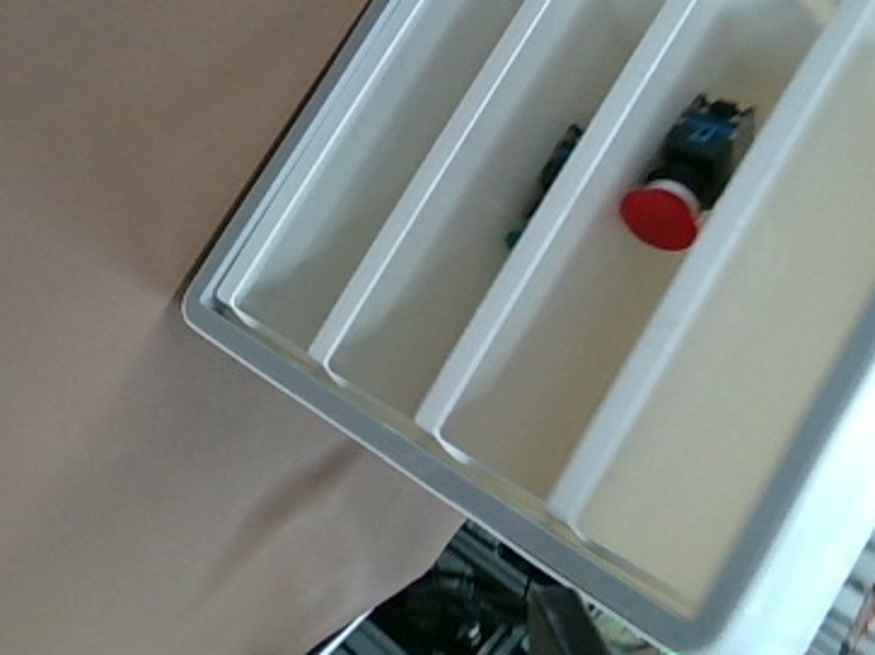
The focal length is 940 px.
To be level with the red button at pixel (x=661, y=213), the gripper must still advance 28.2 centimeters.
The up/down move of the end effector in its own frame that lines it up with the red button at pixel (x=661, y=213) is 5.9 centimeters up.
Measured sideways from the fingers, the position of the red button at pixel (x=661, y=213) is 17.2 centimeters right.
